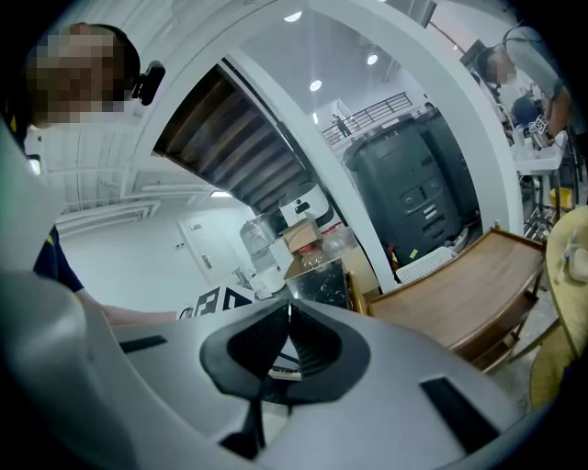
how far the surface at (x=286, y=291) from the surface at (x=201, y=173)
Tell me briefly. 2.1 m
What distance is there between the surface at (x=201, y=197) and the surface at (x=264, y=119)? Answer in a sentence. The distance is about 2.3 m.
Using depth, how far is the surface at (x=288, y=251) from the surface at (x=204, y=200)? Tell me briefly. 3.2 m or so.
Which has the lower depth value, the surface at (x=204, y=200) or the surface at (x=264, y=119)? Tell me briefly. Going with the surface at (x=264, y=119).
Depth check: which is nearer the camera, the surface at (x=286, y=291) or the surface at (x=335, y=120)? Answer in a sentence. I'd say the surface at (x=286, y=291).
